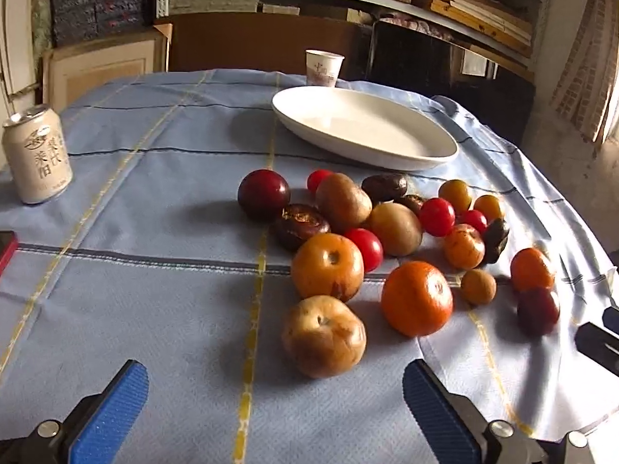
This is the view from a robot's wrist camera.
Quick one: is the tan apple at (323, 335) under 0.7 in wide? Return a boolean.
false
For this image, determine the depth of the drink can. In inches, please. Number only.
8.0
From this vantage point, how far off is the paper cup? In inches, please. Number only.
18.8
